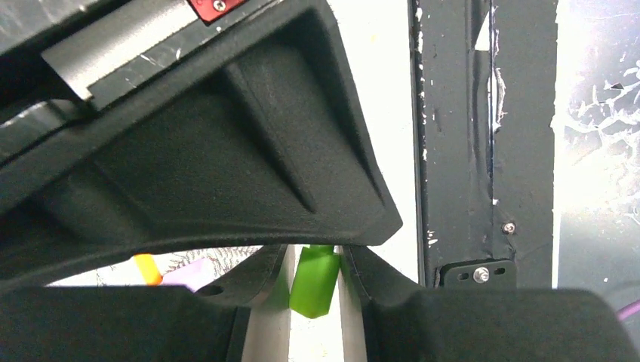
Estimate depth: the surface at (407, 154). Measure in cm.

Its depth is about 27.8 cm.

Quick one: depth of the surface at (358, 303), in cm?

Approximately 7.0 cm.

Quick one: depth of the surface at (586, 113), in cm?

It's about 28.4 cm away.

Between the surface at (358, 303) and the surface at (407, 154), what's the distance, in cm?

Roughly 22.4 cm in a straight line.

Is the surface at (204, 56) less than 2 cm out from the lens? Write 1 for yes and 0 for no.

0

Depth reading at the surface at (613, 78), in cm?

Its depth is about 28.2 cm.

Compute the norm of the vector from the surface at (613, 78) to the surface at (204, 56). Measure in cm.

About 36.2 cm.

